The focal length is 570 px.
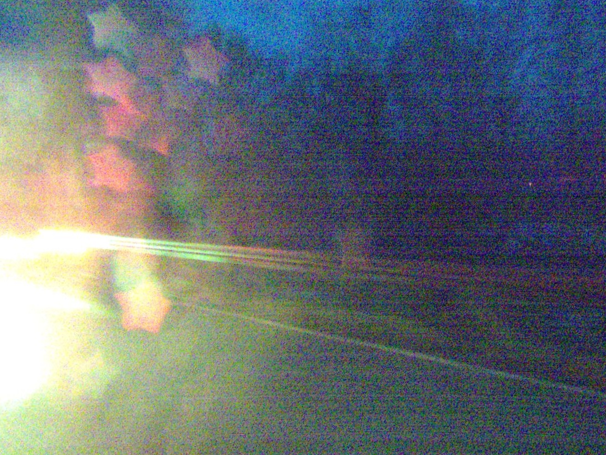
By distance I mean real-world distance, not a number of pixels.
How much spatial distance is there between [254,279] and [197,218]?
211 ft

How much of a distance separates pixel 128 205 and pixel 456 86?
39557 millimetres

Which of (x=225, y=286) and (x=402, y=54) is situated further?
(x=225, y=286)

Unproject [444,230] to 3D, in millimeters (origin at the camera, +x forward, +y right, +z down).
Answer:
(38037, 9605, 212)

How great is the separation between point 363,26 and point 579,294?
53.1 metres

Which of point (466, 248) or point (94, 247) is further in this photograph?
point (466, 248)

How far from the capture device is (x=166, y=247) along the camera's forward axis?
11.0 meters

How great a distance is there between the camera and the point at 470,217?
3501 cm

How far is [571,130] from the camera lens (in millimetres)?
49344

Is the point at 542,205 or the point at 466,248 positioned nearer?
the point at 466,248

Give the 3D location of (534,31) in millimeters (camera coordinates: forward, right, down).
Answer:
(1195, 510, -420)

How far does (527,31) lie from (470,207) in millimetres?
34876

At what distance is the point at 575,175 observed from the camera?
49.4 metres

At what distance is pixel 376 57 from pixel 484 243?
37.9 metres

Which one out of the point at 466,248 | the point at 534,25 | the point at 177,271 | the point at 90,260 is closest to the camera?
the point at 534,25

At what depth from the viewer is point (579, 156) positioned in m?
49.3

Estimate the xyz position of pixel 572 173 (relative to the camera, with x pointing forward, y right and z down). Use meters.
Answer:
(49.94, 24.67, -4.70)

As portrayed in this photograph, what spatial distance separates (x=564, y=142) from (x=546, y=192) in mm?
8408

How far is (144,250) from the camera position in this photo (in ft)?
37.0

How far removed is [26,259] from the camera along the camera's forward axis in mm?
7339

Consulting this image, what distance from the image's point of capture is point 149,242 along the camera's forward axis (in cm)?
1146

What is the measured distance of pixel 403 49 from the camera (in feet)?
4.81

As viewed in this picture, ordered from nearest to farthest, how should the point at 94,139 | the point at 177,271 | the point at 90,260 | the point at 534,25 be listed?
the point at 534,25
the point at 90,260
the point at 177,271
the point at 94,139
